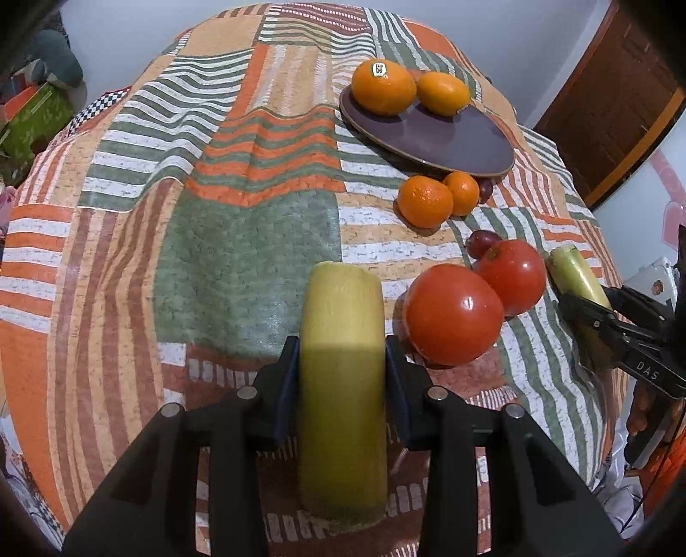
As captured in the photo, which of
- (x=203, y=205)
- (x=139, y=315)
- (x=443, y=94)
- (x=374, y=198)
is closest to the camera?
(x=139, y=315)

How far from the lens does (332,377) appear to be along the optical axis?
9.3 centimetres

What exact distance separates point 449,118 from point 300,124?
17.9 centimetres

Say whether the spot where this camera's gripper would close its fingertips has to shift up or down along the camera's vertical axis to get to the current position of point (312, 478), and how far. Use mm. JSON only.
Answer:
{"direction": "down", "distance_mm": 41}

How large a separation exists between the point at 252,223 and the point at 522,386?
0.19m

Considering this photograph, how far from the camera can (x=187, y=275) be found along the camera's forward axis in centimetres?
11.1

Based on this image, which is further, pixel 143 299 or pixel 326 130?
pixel 326 130

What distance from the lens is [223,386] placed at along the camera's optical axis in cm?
9.8

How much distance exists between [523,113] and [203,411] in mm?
2463

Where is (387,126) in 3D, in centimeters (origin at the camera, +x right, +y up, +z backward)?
(4.2, 14.4, -22.1)

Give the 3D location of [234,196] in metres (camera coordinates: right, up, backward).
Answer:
(-0.074, 0.054, -0.162)

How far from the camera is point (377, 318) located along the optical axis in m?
0.11

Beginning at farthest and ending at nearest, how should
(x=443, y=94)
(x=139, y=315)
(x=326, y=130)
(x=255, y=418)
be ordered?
(x=443, y=94) > (x=326, y=130) > (x=139, y=315) > (x=255, y=418)

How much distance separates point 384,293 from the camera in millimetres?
145

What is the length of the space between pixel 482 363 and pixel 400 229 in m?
0.10

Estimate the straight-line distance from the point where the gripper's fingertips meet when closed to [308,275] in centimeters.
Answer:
4.1

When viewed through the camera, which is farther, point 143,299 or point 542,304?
point 542,304

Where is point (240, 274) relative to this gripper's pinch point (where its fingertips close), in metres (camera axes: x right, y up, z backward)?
(-0.056, 0.036, -0.005)

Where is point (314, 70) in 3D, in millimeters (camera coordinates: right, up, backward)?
(-38, 267, -263)

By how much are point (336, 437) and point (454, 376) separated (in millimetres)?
74

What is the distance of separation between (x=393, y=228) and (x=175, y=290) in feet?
0.43

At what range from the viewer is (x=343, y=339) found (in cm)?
10.0

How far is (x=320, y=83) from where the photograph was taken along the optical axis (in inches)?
9.77

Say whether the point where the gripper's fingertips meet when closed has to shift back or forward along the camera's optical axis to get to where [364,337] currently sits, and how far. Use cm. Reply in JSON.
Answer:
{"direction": "back", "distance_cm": 2.9}

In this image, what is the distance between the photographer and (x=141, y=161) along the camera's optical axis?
152 mm

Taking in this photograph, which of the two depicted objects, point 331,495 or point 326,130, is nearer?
point 331,495

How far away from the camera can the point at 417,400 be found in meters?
0.07
